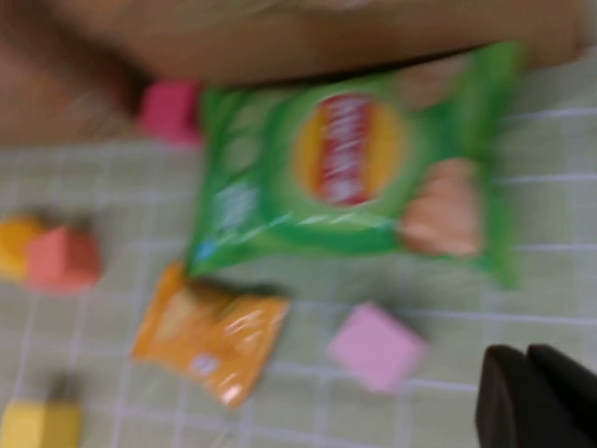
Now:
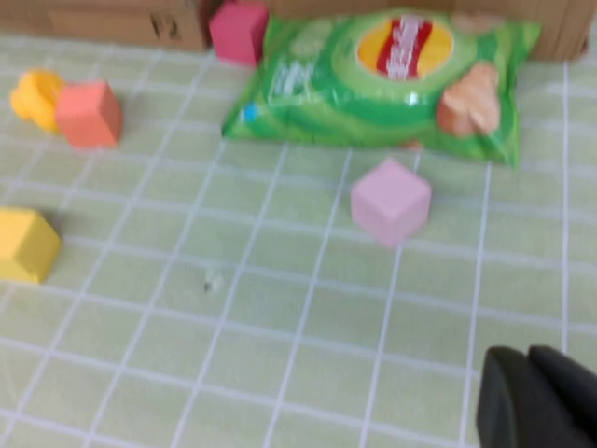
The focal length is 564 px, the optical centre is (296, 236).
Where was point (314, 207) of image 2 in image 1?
[301, 344]
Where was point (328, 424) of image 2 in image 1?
out of view
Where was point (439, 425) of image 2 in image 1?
out of view
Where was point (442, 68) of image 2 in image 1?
[399, 181]
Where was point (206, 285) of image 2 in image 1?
out of view
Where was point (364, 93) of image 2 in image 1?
[316, 229]
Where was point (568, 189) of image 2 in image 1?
[587, 281]
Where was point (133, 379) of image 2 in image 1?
out of view
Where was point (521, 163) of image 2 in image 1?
[527, 249]
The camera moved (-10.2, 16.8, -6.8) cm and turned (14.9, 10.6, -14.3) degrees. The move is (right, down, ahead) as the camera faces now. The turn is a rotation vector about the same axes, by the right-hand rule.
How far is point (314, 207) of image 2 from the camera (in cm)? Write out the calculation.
In image 1: (301, 344)
Lens distortion: small
With the camera's turn undone = (301, 344) rotated by (-14.9, -10.6, 14.3) degrees = (142, 495)
Parallax in y = 495 - 207 = 288 px
Pixels from centre = 495 - 236 = 259 px
Depth = (focal length · move down - pixels from centre · move ahead) / parallax = (564 · 16.8 - 259 · (-6.8)) / 288 = (9475.2 - (-1761.2)) / 288 = 11236.4 / 288 = 39.0 cm
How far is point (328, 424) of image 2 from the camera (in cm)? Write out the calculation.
In image 1: out of view, so can't triangulate
Depth by eye ≈ 30.5 cm
